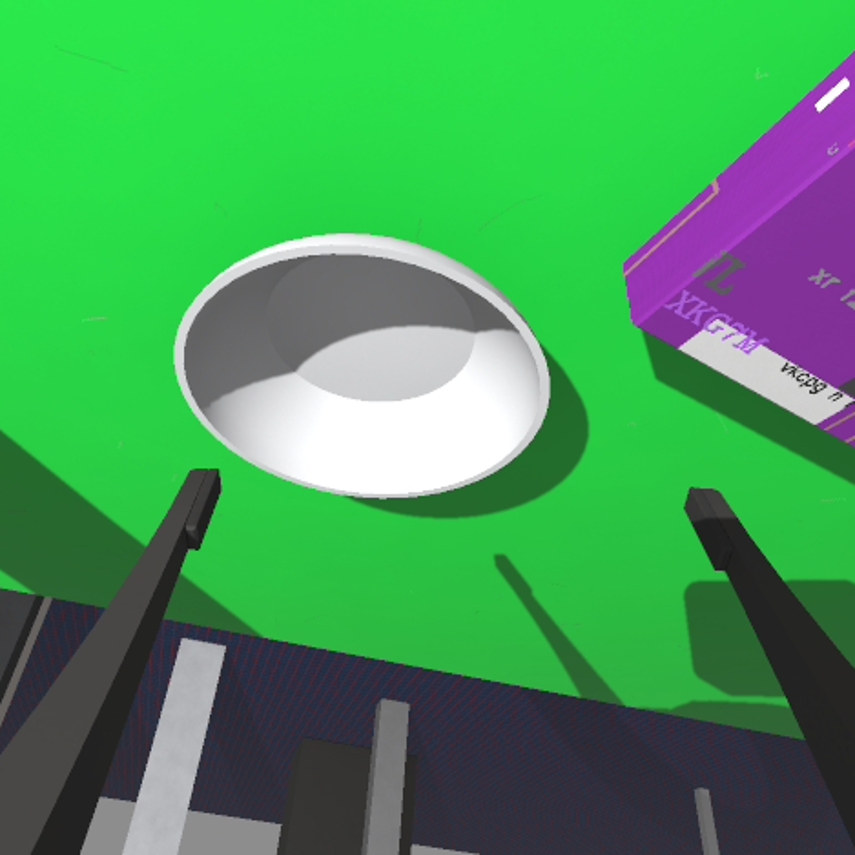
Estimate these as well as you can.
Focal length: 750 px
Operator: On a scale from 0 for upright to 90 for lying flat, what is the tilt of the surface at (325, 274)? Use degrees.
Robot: about 90°
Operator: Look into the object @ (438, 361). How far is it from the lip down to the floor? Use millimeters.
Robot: about 23 mm
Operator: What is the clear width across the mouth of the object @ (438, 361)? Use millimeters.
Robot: about 93 mm
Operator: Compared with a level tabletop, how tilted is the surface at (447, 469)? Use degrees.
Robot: about 66°
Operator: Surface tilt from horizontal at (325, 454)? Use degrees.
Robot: about 56°
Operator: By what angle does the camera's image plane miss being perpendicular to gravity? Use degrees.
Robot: about 51°
